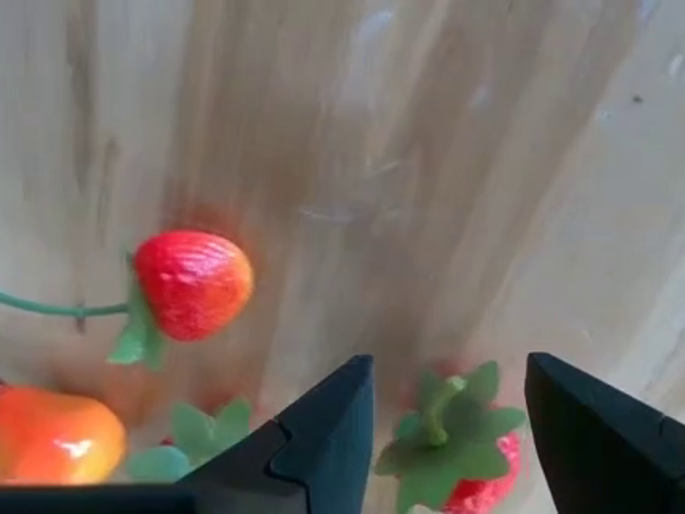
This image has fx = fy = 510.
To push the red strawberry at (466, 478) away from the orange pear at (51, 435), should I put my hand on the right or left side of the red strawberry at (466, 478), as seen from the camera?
left
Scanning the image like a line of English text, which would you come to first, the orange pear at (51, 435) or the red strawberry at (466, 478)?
the orange pear
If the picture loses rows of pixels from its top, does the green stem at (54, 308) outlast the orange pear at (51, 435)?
no
